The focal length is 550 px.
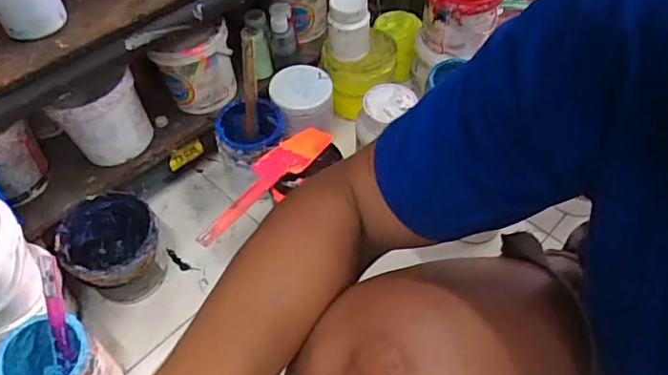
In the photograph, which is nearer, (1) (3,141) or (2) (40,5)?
(2) (40,5)

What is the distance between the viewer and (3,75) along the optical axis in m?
0.61

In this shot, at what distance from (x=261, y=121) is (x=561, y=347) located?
0.62 metres

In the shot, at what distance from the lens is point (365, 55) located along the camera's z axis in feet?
3.00

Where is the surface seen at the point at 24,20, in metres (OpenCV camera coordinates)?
(-0.358, -0.193, 0.631)

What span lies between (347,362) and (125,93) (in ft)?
2.04

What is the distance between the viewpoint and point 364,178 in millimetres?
362

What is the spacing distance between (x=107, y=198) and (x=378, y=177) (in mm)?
544

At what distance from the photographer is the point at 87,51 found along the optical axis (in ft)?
2.08

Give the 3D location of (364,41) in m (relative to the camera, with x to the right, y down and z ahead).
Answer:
(0.049, -0.236, 0.883)

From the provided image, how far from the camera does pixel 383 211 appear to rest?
0.35 m

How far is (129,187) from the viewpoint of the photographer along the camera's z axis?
2.710 feet

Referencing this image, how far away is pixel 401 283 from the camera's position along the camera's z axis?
31.9 cm

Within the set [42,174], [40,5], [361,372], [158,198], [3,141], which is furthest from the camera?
[158,198]

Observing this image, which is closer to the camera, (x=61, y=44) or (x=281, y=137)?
(x=61, y=44)

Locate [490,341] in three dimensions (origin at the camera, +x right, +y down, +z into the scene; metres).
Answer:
(0.087, 0.085, 0.302)

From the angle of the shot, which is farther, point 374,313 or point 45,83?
point 45,83

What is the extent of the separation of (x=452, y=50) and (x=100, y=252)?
641 millimetres

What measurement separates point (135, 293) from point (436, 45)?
615 mm

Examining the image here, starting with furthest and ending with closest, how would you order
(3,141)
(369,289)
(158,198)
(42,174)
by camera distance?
(158,198)
(42,174)
(3,141)
(369,289)

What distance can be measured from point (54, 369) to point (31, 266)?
0.440ft

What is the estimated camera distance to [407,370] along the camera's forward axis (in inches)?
10.58

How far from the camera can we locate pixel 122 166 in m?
0.83
